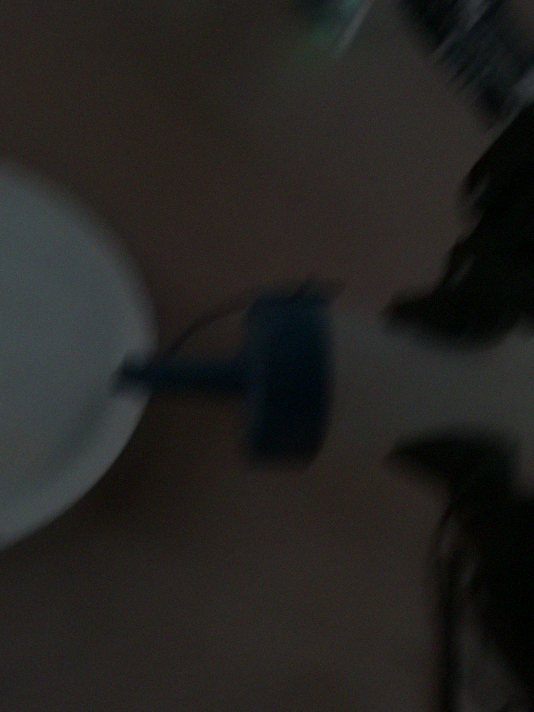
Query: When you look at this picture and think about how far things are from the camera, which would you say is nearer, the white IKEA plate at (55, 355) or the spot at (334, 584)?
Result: The white IKEA plate at (55, 355).
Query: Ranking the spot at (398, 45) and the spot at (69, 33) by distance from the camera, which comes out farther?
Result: The spot at (398, 45).
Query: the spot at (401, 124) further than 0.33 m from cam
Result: Yes.
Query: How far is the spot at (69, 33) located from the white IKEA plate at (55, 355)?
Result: 0.230 m.
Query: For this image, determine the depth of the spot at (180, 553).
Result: 0.231 m.
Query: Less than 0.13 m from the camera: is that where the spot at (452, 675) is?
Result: No.
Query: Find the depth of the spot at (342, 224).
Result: 0.405 m.
